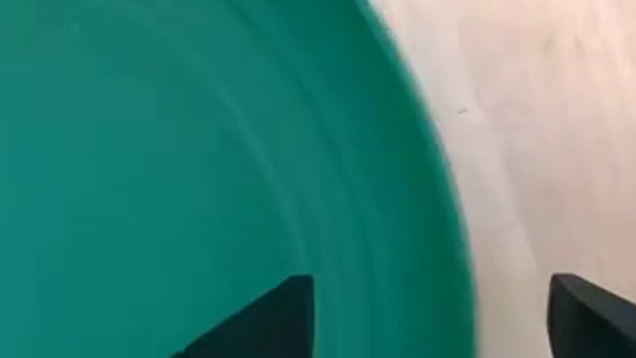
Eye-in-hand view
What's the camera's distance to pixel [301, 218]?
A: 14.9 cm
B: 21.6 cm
A
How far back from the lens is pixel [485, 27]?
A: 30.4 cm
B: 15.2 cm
B
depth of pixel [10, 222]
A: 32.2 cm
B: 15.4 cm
B
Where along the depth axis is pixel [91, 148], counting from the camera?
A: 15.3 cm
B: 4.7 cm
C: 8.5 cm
A
